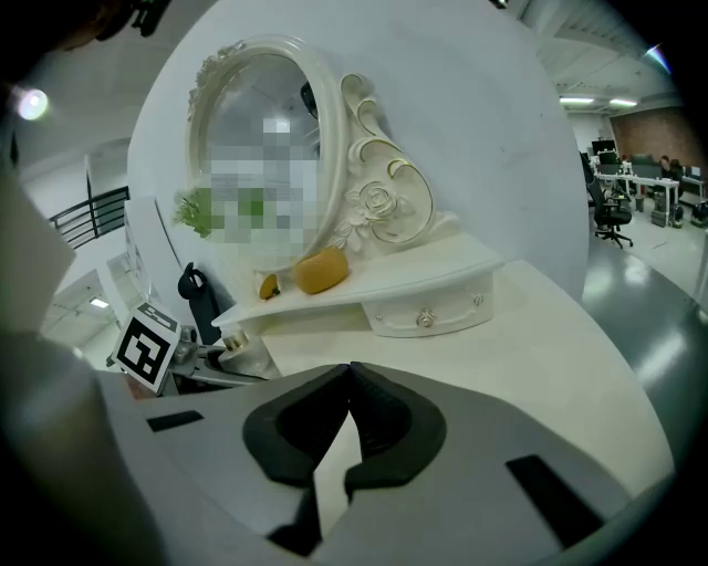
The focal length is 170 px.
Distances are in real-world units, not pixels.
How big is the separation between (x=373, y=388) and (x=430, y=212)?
10.22 inches

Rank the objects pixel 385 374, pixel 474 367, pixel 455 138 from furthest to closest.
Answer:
pixel 455 138 → pixel 474 367 → pixel 385 374

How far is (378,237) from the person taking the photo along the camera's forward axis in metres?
0.290

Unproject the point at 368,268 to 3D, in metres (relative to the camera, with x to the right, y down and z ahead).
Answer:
(0.025, -0.022, 0.285)

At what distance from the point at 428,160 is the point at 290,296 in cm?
36.1

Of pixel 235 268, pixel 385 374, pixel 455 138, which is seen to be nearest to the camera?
pixel 385 374

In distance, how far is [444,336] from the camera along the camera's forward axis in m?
0.198

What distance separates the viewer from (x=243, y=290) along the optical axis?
0.370 metres

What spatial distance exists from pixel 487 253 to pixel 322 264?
22.4cm

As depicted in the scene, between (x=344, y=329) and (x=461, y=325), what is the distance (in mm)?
198

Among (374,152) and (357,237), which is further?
(357,237)

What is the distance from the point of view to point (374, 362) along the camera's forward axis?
0.694ft

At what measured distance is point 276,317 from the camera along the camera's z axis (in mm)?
482

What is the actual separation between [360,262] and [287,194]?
0.249 meters

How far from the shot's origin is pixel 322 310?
1.356 feet

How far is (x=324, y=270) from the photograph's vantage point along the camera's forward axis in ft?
0.849

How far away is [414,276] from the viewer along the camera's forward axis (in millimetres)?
187

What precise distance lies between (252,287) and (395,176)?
39.7 cm

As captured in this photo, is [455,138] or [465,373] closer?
[465,373]

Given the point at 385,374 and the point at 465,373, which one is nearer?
the point at 385,374

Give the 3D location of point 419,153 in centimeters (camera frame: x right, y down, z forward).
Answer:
(10.9, -21.4, 22.9)

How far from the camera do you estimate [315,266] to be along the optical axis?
0.838 ft

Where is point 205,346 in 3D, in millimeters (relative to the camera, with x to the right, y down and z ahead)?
(-230, 101, 196)
